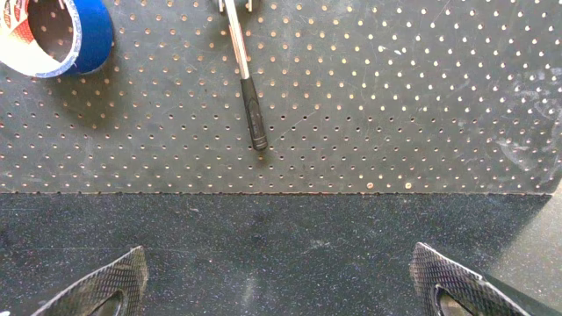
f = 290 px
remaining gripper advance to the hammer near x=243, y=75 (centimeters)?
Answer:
Around 23 centimeters
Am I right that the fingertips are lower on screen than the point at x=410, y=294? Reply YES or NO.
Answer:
NO
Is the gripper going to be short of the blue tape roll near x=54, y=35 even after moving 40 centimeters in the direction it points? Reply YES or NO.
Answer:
NO
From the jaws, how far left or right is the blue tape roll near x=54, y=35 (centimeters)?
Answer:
24 centimeters to the left
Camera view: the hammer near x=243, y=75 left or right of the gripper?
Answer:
Left
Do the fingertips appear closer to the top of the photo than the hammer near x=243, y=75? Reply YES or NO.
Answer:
NO
